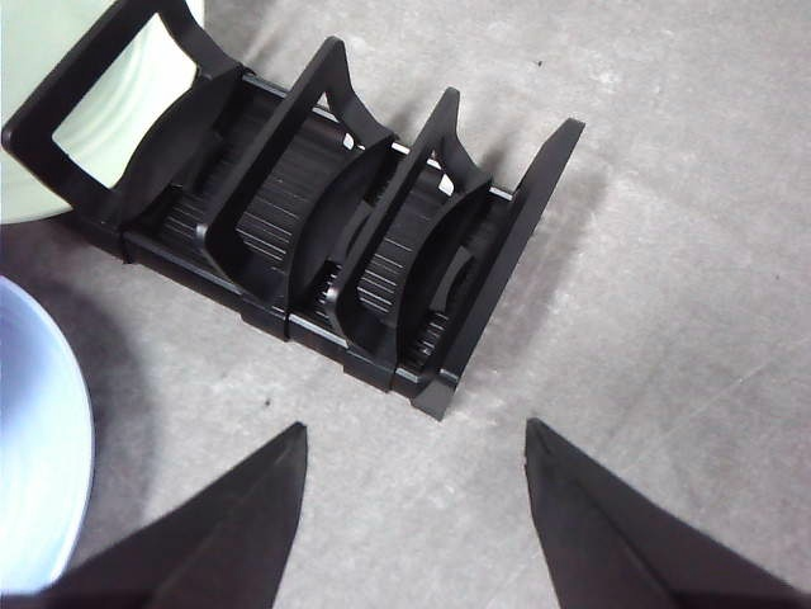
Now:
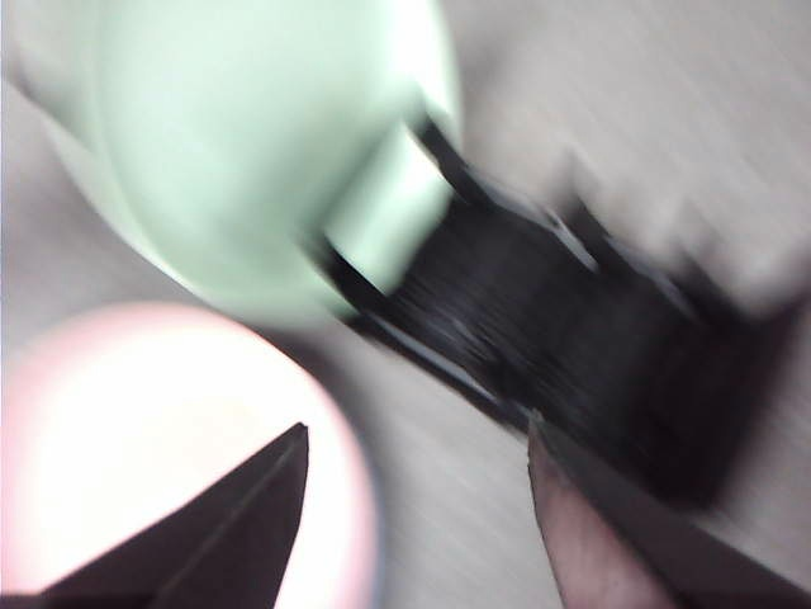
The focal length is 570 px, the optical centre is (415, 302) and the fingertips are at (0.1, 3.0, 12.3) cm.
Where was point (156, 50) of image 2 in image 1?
out of view
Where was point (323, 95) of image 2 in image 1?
out of view
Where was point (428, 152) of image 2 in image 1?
[170, 30]
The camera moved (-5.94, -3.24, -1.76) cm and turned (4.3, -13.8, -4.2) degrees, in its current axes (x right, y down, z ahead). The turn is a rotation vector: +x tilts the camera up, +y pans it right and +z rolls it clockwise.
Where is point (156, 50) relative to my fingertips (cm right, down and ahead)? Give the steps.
Match in image 1: out of view, so can't triangulate
Depth by eye ≈ 24.5 cm
Right of the camera = (x - centre x) * depth / focal length = (156 - 415) * 24.5 / 570 = -11.1 cm
Down from the camera = (y - centre y) * depth / focal length = (50 - 302) * 24.5 / 570 = -10.8 cm
Offset = (right, down, depth) - fingertips = (-11.1, -10.8, 24.5) - (0.1, 3.0, 12.3) = (-11.2, -13.8, 12.2) cm
Is that point where the fingertips would close? no
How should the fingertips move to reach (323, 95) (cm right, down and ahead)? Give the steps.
Match in image 1: out of view, so can't triangulate
Depth by eye ≈ 31.7 cm
Right of the camera = (x - centre x) * depth / focal length = (323 - 415) * 31.7 / 570 = -5.1 cm
Down from the camera = (y - centre y) * depth / focal length = (95 - 302) * 31.7 / 570 = -11.5 cm
Offset = (right, down, depth) - fingertips = (-5.1, -11.5, 31.7) - (0.1, 3.0, 12.3) = (-5.2, -14.5, 19.4) cm
Is that point where the fingertips would close? no
